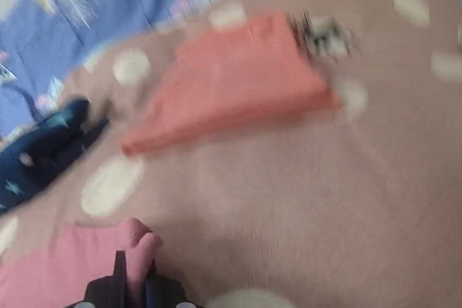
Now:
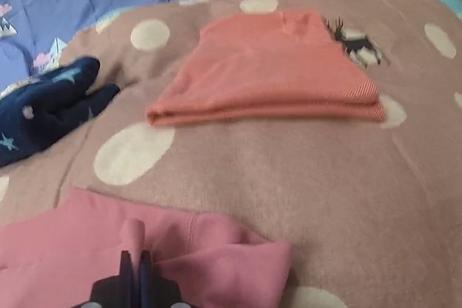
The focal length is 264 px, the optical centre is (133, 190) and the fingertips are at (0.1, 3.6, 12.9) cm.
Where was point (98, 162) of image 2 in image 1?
[84, 198]
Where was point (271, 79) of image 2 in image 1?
[232, 93]
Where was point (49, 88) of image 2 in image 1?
[44, 135]
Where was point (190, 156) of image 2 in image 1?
[159, 182]
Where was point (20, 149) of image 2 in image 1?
[24, 192]
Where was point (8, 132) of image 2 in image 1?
[12, 178]
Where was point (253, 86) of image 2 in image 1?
[216, 103]
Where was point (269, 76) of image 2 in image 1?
[230, 90]
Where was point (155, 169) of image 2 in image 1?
[129, 199]
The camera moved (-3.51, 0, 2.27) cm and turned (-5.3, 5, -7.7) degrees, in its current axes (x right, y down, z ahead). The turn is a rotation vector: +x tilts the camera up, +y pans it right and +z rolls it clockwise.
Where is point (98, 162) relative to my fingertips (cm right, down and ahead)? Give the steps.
Same point in image 1: (84, 198)
Lens distortion: small
With the camera's turn undone = (84, 198) rotated by (5.3, -5, 7.7) degrees = (61, 165)
Parallax in x = 61 - 98 = -37 px
Pixels from centre = 61 - 133 = -72 px
Depth = (focal length * move right - pixels from centre * move ahead) / parallax = (264 * (-3.51) - (-72) * 2.27) / (-37) = (-926.64 - (-163.44)) / (-37) = -763.2 / (-37) = 20.6 cm
Right of the camera = (x - centre x) * depth / focal length = (98 - 133) * 20.6 / 264 = -2.7 cm
Down from the camera = (y - centre y) * depth / focal length = (162 - 190) * 20.6 / 264 = -2.2 cm
From the fingertips = (right, down, depth) - fingertips = (-2.7, -2.2, 20.6) - (0.1, 3.6, 12.9) = (-2.8, -5.8, 7.7) cm
Is that point where the fingertips would close? no
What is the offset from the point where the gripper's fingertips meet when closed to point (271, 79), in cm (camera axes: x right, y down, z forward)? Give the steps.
Same point in image 1: (232, 93)
Lens distortion: too large to triangulate
Estimated depth ≈ 16.4 cm
Right of the camera ≈ 10.3 cm
Down from the camera ≈ -8.3 cm
From the fingertips = (right, down, depth) - fingertips = (10.3, -8.3, 16.4) - (0.1, 3.6, 12.9) = (10.2, -11.9, 3.5) cm
Is that point where the fingertips would close? no
